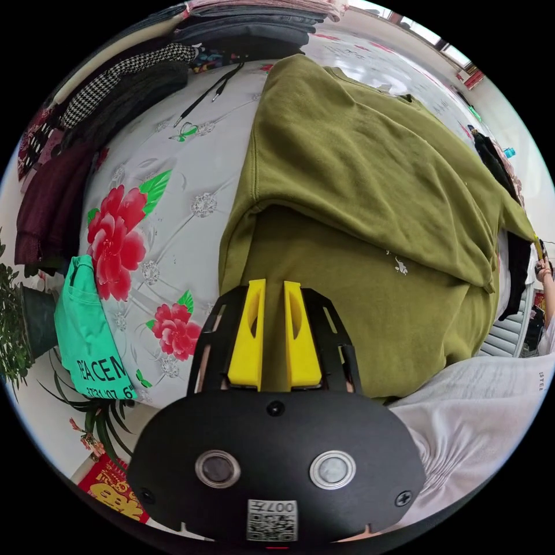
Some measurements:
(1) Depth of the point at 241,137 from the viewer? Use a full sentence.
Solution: The z-distance from the camera to the point at 241,137 is 0.190 m.
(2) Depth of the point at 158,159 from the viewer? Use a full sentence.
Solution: The z-distance from the camera to the point at 158,159 is 0.187 m.
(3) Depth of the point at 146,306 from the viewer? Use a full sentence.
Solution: The z-distance from the camera to the point at 146,306 is 0.202 m.
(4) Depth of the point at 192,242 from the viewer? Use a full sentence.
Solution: The z-distance from the camera to the point at 192,242 is 0.198 m.
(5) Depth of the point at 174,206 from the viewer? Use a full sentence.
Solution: The z-distance from the camera to the point at 174,206 is 0.194 m.
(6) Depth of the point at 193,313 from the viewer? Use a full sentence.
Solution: The z-distance from the camera to the point at 193,313 is 0.204 m.
